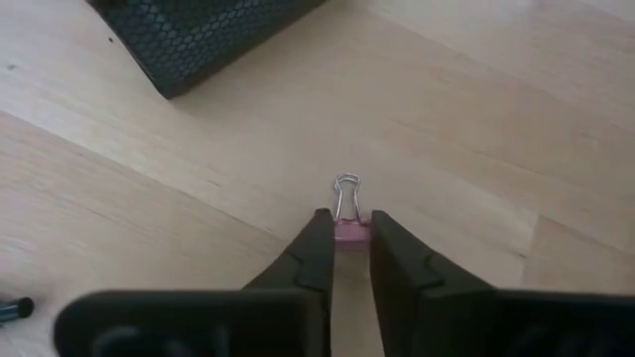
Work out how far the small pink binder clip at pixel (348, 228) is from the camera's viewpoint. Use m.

Close to 0.108 m.

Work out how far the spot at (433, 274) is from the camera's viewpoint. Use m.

Close to 0.066 m.

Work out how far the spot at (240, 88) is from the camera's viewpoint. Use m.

Close to 0.118 m.

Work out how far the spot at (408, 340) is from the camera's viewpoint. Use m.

Close to 0.067 m.

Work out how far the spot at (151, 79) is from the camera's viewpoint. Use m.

Close to 0.106 m.

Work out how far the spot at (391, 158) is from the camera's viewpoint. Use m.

Close to 0.116 m.

